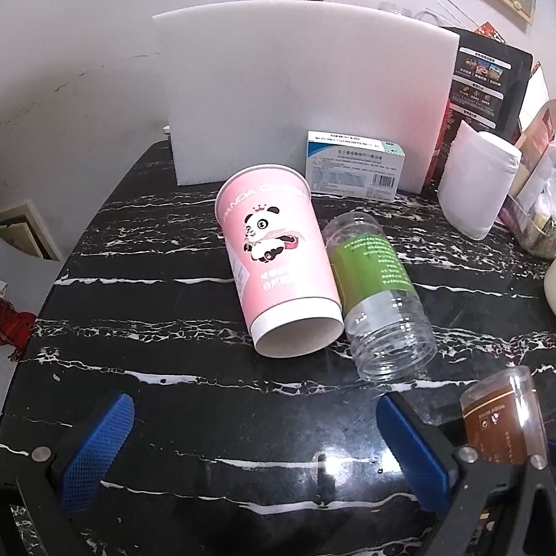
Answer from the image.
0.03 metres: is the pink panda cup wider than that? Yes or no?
Yes.
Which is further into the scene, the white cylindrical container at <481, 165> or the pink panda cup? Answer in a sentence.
The white cylindrical container, it's more distant.
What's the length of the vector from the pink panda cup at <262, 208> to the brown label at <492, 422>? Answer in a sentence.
It's about 0.213 metres.
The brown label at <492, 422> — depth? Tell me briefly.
Close to 0.121 metres.
